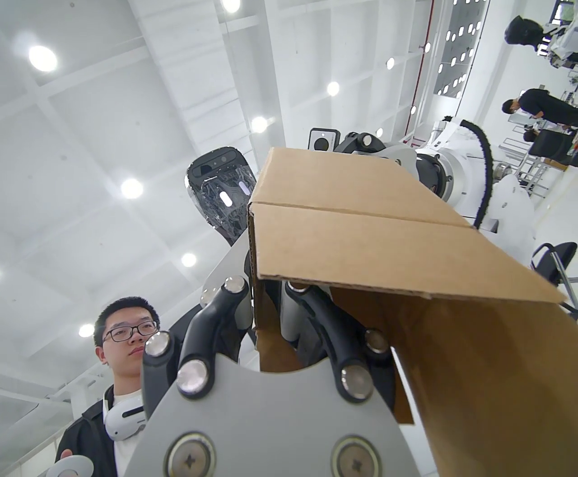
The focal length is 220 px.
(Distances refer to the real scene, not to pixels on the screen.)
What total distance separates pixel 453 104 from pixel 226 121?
6.78 metres

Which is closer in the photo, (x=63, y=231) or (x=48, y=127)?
(x=48, y=127)

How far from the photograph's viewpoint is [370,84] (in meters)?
5.51

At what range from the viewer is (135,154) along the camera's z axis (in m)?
4.01

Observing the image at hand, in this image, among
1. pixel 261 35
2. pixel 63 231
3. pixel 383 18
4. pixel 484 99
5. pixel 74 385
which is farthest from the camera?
pixel 74 385

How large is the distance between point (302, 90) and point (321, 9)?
1.51m

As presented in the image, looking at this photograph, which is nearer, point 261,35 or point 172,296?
point 261,35

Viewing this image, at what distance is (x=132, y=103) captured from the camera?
3593 millimetres

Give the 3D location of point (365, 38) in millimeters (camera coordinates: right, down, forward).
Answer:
(2101, -4680, 4776)

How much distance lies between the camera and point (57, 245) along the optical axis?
428.8 centimetres

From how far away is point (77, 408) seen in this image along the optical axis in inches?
220.05

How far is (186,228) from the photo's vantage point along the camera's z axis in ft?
16.95

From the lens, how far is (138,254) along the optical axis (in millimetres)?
5129

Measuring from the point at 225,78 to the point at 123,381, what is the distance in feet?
15.33

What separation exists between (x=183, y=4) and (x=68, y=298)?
6.43 m

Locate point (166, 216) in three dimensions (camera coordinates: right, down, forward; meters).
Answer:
(-2.481, -0.416, 4.832)

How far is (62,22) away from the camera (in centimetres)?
261.5

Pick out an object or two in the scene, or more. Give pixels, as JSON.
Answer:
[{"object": "carton", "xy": [361, 244]}]
